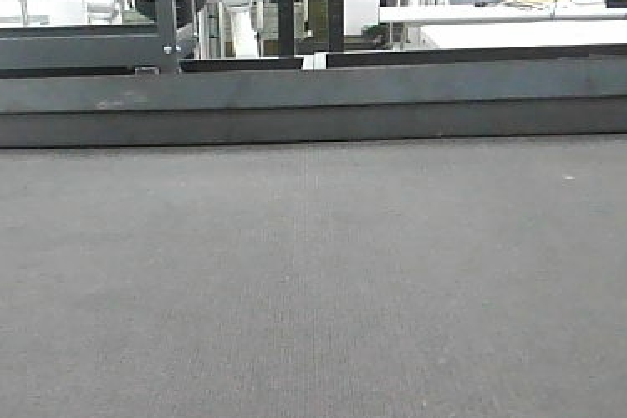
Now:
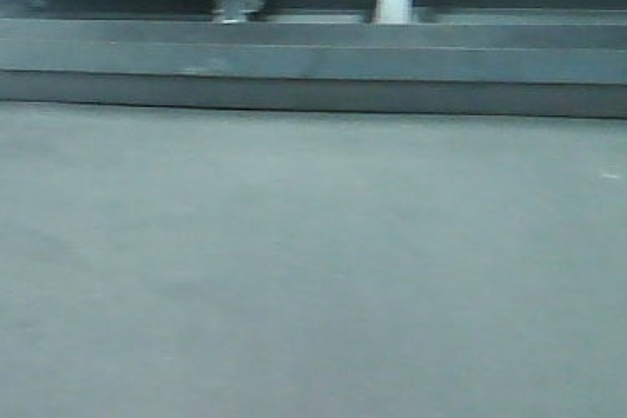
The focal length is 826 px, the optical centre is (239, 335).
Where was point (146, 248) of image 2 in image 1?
[55, 265]
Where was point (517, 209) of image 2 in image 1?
[476, 210]
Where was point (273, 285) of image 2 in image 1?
[209, 290]
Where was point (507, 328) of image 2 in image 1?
[492, 313]
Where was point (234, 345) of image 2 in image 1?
[165, 350]
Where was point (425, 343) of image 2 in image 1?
[399, 333]
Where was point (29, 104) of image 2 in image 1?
out of view
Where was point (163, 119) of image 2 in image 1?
[76, 157]
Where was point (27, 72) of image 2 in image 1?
out of view
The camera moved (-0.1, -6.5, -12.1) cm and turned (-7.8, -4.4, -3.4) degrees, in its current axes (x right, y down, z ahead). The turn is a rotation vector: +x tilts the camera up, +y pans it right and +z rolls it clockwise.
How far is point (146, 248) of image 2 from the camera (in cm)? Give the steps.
In image 1: (55, 265)
Lens distortion: small
Without the rotation = (55, 265) rotated by (7.8, 4.4, 3.4) degrees = (125, 142)
Parallax in y = 142 - 248 = -106 px
Pixels from centre = 142 - 335 = -193 px
Depth = (focal length * move down - pixels from centre * move ahead) / parallax = (826 * (-6.5) - (-193) * (-12.1)) / (-106) = (-5369 - 2335.3) / (-106) = -7704.3 / (-106) = 72.7 cm
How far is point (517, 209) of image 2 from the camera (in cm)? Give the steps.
In image 1: (476, 210)
Lens distortion: small
Without the rotation = (476, 210) rotated by (7.8, 4.4, 3.4) degrees = (566, 104)
Parallax in y = 104 - 209 = -105 px
Pixels from centre = 104 - 335 = -231 px
Depth = (focal length * move down - pixels from centre * move ahead) / parallax = (826 * (-6.5) - (-231) * (-12.1)) / (-105) = (-5369 - 2795.1) / (-105) = -8164.1 / (-105) = 77.8 cm
